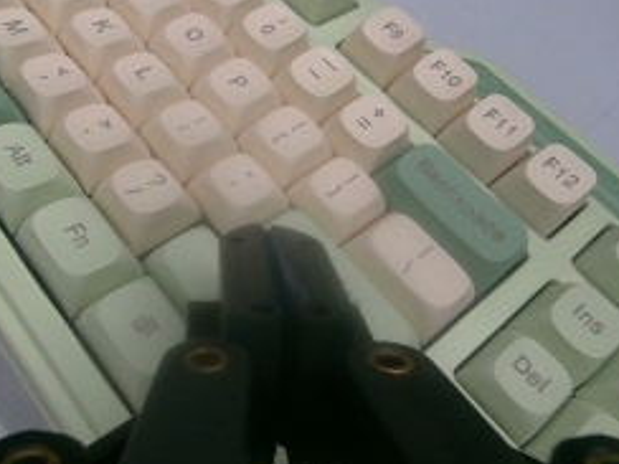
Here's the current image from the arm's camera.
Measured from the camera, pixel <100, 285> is 4.0 inches away.
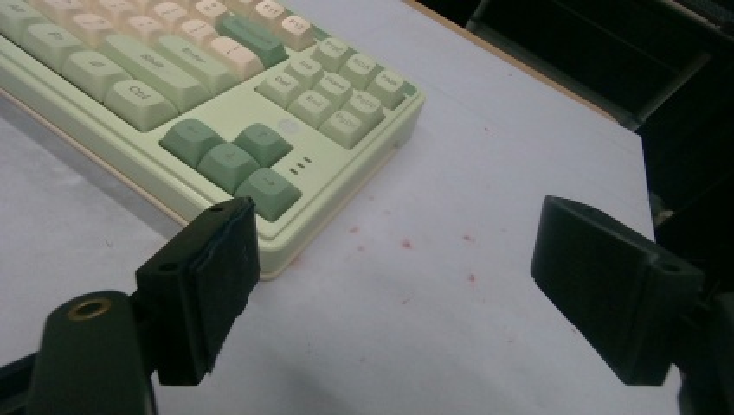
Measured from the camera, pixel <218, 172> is 5.6 inches away.
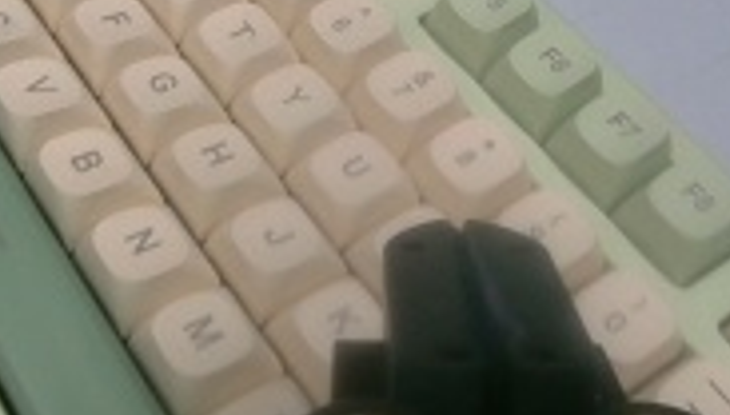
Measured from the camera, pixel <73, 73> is 6.4 inches away.
